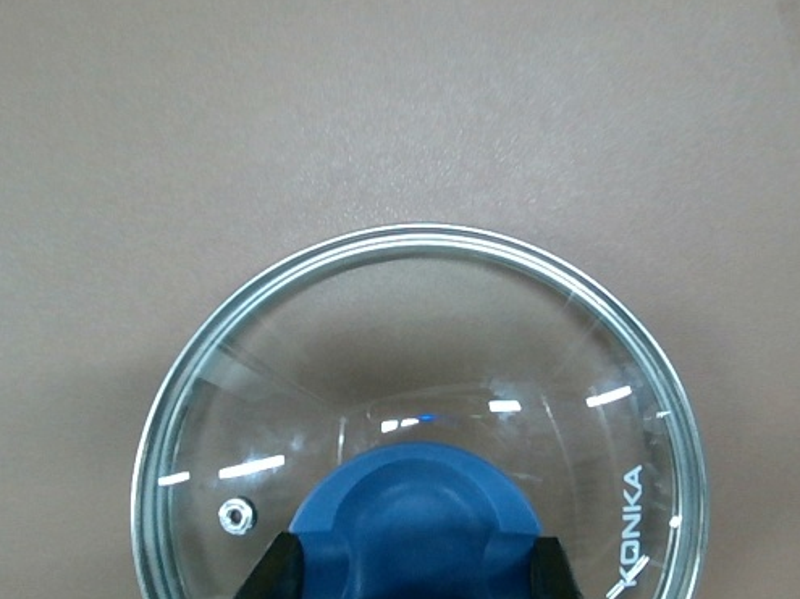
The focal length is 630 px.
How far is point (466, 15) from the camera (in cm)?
19.9
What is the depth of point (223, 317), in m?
0.188
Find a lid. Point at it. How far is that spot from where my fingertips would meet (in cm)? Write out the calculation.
Where the fingertips would meet: at (418, 564), depth: about 16.4 cm
Lid: at (440, 336), depth: about 19.5 cm
Ahead = object depth - fingertip depth = 19.5 - 16.4 = 3.1 cm
Right of the fingertips: about 0.5 cm
Down from the fingertips: about -6.0 cm
Total distance = sqrt(ahead^2 + right^2 + down^2) = sqrt(3.1^2 + 0.5^2 + (-6.0)^2) = 6.8 cm
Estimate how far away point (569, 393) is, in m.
0.196
